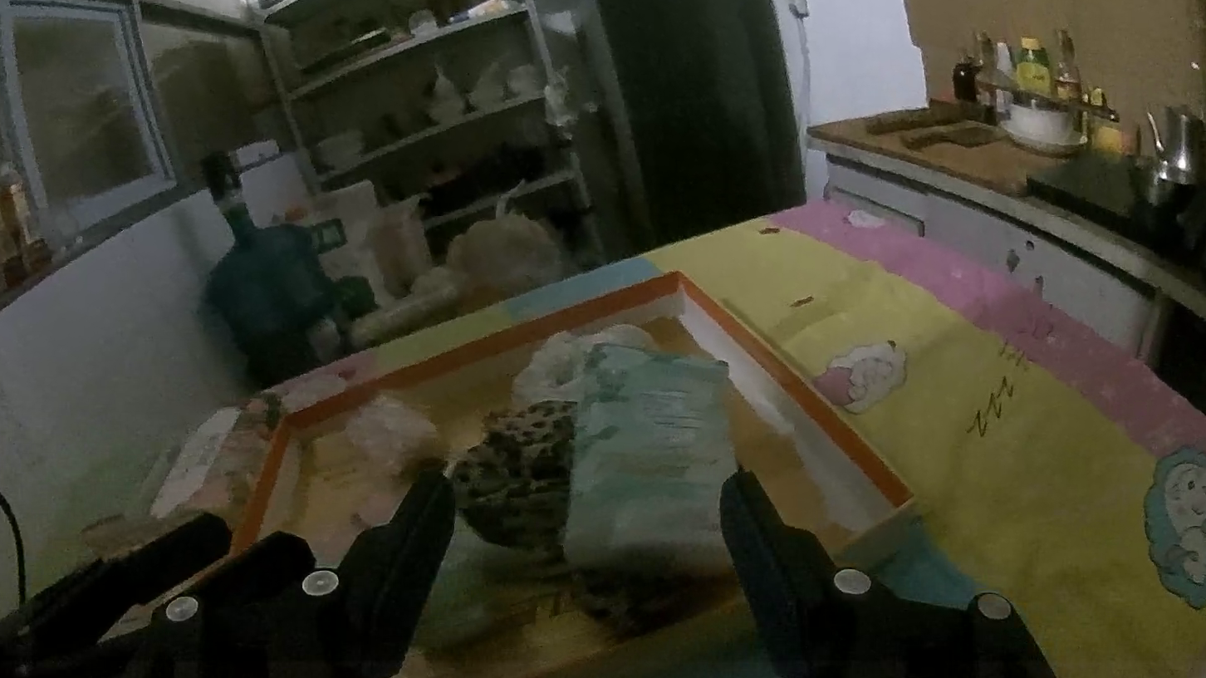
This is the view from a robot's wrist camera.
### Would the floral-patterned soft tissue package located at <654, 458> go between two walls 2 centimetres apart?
No.

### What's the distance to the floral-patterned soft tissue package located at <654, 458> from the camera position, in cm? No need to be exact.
15 centimetres.

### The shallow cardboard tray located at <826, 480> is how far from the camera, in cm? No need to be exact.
20 centimetres.

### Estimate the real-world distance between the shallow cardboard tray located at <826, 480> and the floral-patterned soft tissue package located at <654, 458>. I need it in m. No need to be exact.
0.10 metres.

